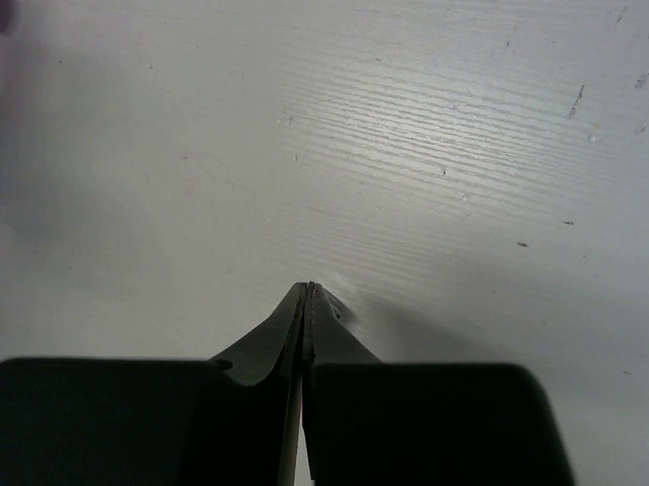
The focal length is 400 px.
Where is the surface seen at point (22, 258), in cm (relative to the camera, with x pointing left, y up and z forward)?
(24.0, -0.8, 31.1)

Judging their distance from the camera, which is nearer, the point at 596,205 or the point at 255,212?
the point at 596,205

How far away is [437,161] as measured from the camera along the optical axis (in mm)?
201

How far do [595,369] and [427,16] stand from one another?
189 millimetres

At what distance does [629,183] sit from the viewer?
0.572 feet

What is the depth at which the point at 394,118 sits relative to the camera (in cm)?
20.7

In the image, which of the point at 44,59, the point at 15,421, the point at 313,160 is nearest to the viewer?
the point at 15,421

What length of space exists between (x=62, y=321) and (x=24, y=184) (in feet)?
0.360

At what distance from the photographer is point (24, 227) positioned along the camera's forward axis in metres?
0.308

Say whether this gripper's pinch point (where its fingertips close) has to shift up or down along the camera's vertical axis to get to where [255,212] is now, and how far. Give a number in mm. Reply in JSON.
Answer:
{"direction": "up", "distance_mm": 39}

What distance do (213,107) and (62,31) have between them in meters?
0.141

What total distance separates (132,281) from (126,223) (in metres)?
0.041

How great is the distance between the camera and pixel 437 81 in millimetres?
198

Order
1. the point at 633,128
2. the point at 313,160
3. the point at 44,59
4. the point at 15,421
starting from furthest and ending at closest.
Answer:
1. the point at 44,59
2. the point at 313,160
3. the point at 633,128
4. the point at 15,421

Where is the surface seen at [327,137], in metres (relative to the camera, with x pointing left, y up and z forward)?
(-0.001, 0.062, 0.220)

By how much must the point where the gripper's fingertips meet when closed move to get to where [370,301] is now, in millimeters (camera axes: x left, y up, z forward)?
(-31, -12, 69)

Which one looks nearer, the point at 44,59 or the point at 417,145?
the point at 417,145

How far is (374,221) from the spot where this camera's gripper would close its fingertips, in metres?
0.080

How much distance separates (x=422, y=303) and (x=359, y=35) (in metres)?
0.146

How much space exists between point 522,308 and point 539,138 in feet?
0.268

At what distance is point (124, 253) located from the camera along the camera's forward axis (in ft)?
0.904

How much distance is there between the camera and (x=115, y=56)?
265 millimetres

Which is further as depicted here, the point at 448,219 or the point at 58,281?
the point at 58,281

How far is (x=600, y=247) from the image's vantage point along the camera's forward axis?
0.180m

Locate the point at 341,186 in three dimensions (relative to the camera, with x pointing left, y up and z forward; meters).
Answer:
(-0.009, 0.034, 0.219)

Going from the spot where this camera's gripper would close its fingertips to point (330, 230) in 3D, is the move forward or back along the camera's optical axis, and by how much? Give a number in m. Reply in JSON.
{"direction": "forward", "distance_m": 0.074}

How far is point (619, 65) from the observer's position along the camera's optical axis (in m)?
0.172
